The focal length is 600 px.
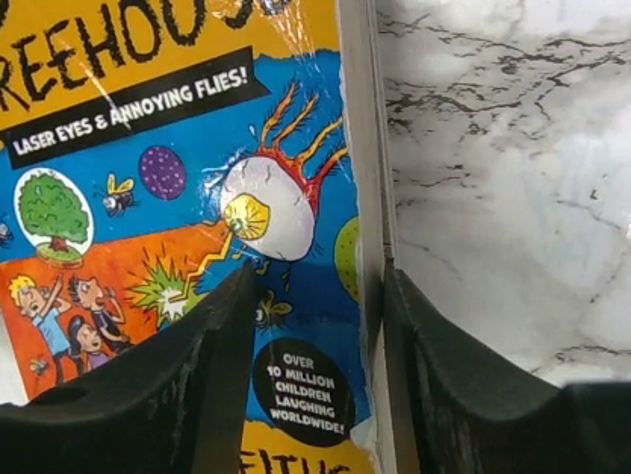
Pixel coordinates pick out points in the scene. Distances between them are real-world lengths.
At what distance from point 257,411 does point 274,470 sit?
1.9cm

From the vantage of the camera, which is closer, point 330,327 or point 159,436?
point 159,436

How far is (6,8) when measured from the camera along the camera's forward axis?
153 millimetres

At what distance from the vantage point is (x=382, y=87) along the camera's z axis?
0.492 ft

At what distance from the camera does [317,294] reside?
145mm

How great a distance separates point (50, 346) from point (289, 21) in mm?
127

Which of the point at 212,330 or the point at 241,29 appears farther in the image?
the point at 241,29

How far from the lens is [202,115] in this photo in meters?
0.142

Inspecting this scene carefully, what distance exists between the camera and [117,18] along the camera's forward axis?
0.142m

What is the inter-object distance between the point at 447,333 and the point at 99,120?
10.5cm

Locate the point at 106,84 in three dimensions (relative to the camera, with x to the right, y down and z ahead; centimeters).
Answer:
(-5.2, -3.8, 14.9)

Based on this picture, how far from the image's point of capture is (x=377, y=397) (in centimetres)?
15.0

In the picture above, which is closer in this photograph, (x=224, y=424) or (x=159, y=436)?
(x=159, y=436)

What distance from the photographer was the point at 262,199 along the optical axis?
0.468ft

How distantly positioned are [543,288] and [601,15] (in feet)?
0.223

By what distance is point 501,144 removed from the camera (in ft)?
0.474

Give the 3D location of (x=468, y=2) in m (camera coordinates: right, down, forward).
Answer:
(0.036, -0.056, 0.136)

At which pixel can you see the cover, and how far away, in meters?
(156, 112), 0.146 meters
